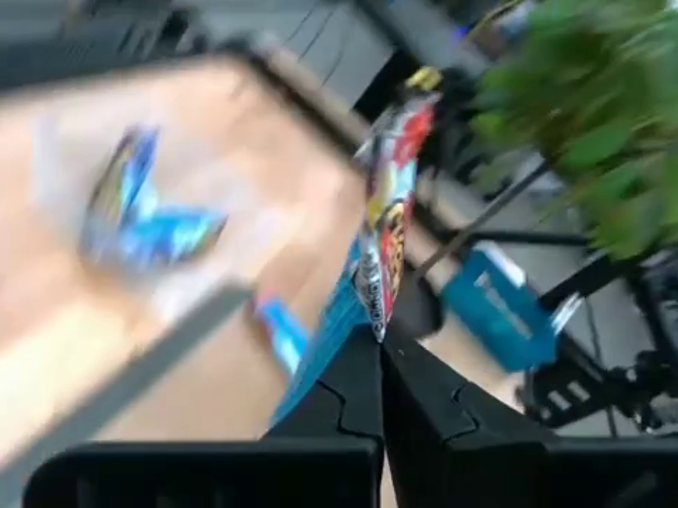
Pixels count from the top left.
(1) Point 582,409 nearer to the lens than point 197,112?
(A) Yes (B) No
Solution: B
(2) Can you see whether point 442,205 or point 52,326 is farther from the camera?
(A) point 52,326 (B) point 442,205
Solution: B
(3) Say how far point 72,250 is from point 582,409.
(A) 939 mm (B) 461 mm
Solution: A
(4) What's the range from the camera to point 72,250?
(A) 95 mm (B) 191 mm (C) 383 mm
Solution: C
(5) What depth would a depth sensor at the camera report for point 675,329?
(A) 1566 mm (B) 4925 mm (C) 883 mm (D) 2778 mm
Solution: C
(6) Depth reading at point 264,151?
(A) 678 mm (B) 2367 mm (C) 1267 mm
Solution: A
